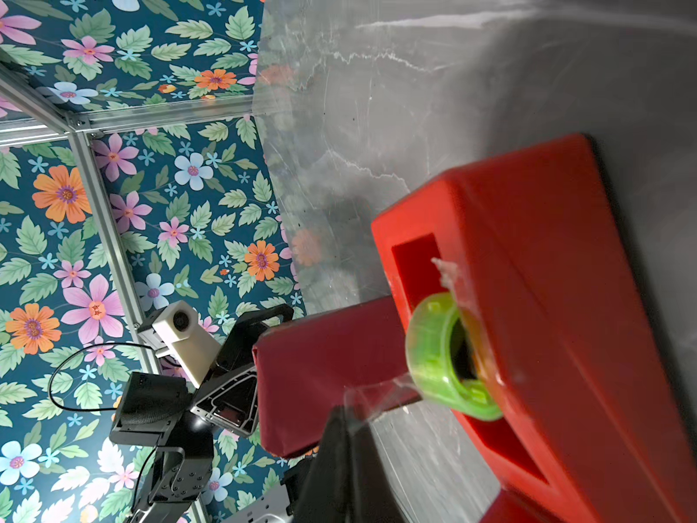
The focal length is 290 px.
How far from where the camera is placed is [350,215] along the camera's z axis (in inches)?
12.76

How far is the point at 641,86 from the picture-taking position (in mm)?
88

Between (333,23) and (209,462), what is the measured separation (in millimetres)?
475

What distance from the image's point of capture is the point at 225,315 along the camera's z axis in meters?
0.786

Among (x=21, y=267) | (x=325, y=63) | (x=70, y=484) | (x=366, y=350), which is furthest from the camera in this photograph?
(x=70, y=484)

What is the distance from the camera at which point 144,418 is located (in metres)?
0.322

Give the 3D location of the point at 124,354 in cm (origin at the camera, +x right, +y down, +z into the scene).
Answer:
(-54.0, 20.9, 70.3)

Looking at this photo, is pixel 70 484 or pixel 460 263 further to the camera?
pixel 70 484

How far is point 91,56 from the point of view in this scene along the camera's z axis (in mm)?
465

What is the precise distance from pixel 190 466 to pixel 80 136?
67.9cm

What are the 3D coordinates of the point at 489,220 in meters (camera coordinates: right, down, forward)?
(0.038, -0.010, 0.079)

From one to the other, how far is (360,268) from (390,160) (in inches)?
5.58

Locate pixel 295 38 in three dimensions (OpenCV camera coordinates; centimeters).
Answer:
(-6.1, -24.1, 32.9)

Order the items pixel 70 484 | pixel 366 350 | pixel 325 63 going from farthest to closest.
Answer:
pixel 70 484, pixel 325 63, pixel 366 350

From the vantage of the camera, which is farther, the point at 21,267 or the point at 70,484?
the point at 70,484

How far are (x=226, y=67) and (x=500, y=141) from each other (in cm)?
64.1

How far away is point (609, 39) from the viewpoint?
0.299 ft

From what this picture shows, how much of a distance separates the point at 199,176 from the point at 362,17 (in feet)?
2.188

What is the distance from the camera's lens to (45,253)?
637 millimetres

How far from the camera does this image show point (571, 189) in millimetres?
90

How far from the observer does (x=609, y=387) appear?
83 mm

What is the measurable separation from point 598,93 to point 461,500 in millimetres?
312

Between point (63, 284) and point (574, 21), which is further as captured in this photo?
point (63, 284)
